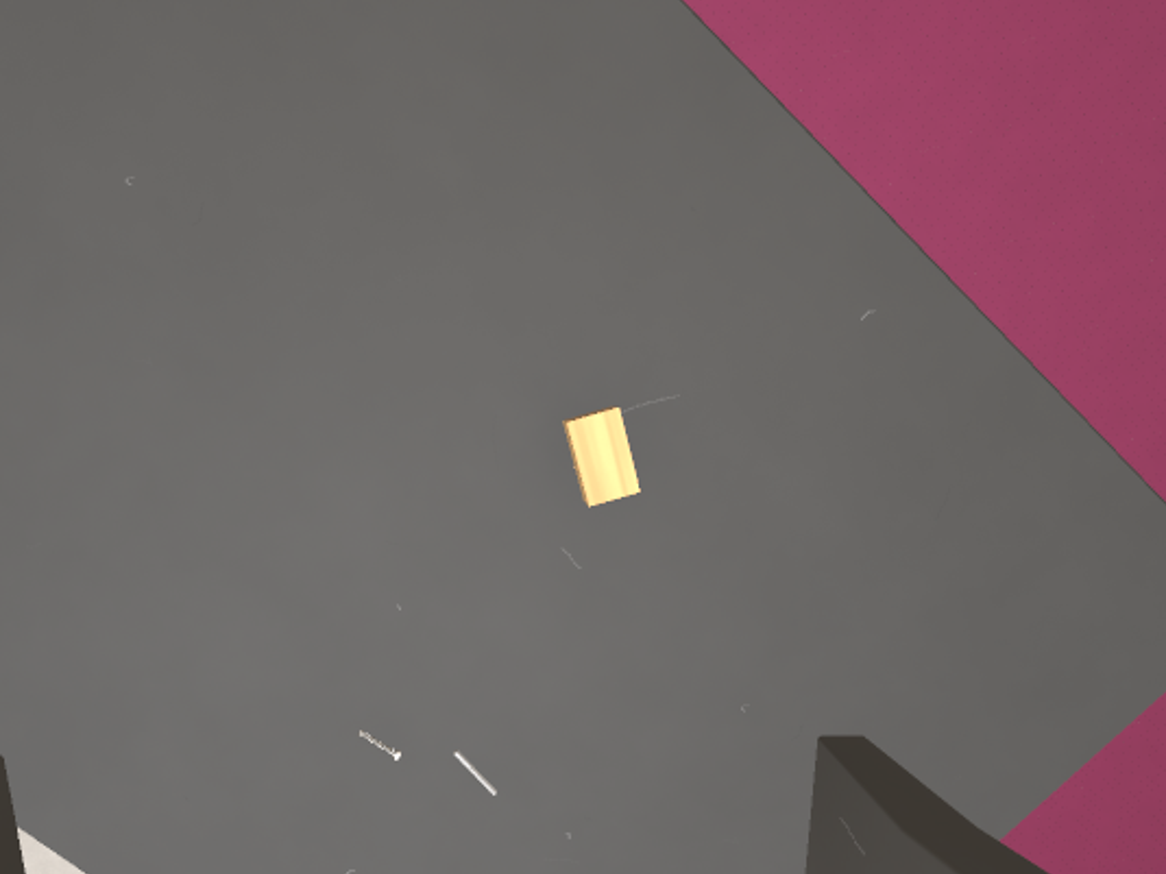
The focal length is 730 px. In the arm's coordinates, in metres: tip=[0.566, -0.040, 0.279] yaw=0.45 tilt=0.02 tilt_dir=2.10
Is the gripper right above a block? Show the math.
Block: at (602, 456)
Going straight down, the gripper lands at: (466, 505)
Error right in the picture: about 0.061 m
Error up in the picture: about 0.024 m
Picture right, in the arm's axes = (cos(yaw), sin(yaw)) = (cos(0.45), sin(0.45)) = (0.900, 0.435)
Picture up, in the arm's axes = (-sin(yaw), cos(yaw)) = (-0.435, 0.900)
Move = error right * picture right + error up * picture up = 0.061 * (0.900, 0.435) + 0.024 * (-0.435, 0.900) = (0.044, 0.048) m
Target = tip + move = (0.566, -0.040) + (0.044, 0.048) = (0.610, 0.008) m
Length of the move = sqrt(0.044^2 + 0.048^2) = 0.065 m
Lined up (within 0.02 m)? 0.065 >= 0.02, so no
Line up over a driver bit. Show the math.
Driver bit: at (476, 772)
Going straight down, the gripper lands at: (466, 505)
Error right in the picture: about 0.002 m
Error up in the picture: about -0.139 m
Picture right, in the arm's axes = (cos(yaw), sin(yaw)) = (cos(0.45), sin(0.45)) = (0.900, 0.435)
Picture up, in the arm's axes = (-sin(yaw), cos(yaw)) = (-0.435, 0.900)
Move = error right * picture right + error up * picture up = 0.002 * (0.900, 0.435) + (-0.139) * (-0.435, 0.900) = (0.062, -0.124) m
Target = tip + move = (0.566, -0.040) + (0.062, -0.124) = (0.628, -0.164) m
Length of the move = sqrt(0.062^2 + (-0.124)^2) = 0.139 m
Lined up already (within 0.02 m)? 0.139 >= 0.02, so no
